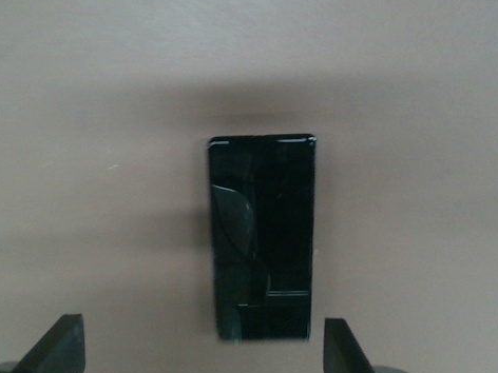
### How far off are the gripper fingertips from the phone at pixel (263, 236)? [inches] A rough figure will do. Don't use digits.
Five inches

